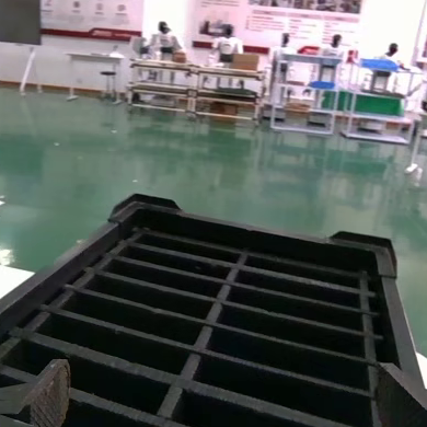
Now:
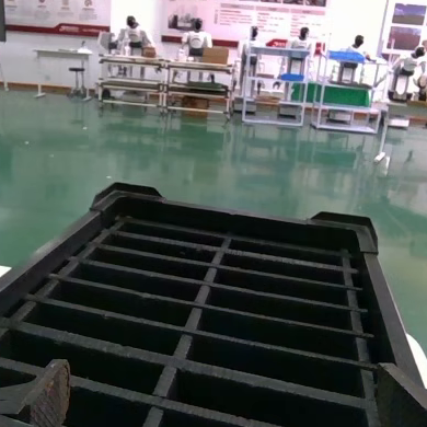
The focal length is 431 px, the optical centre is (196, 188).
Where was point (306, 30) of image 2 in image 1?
[338, 37]
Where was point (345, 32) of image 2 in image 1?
[379, 40]
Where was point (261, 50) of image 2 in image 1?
[292, 57]
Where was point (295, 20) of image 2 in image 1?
[327, 27]
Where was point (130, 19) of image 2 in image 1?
[162, 24]
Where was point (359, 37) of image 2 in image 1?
[393, 45]
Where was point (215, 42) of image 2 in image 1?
[245, 48]
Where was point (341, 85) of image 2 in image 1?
[373, 94]
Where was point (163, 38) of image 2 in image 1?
[194, 44]
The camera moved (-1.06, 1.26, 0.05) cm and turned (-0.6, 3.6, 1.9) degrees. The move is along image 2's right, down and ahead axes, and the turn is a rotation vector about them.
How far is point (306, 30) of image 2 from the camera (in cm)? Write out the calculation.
Same point in image 1: (338, 37)
Lens distortion: small
With the camera's turn undone = (338, 37) rotated by (0.6, -3.6, -1.9) degrees = (304, 31)
Shift in x = 304 - 306 = -2 px, too small to triangulate
Depth: about 587.8 cm
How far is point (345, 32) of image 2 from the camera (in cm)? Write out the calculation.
Same point in image 1: (379, 40)
Lens distortion: small
With the camera's turn undone = (379, 40) rotated by (0.6, -3.6, -1.9) degrees = (344, 33)
Shift in x = 344 - 345 = -1 px, too small to triangulate
Depth: about 588.1 cm
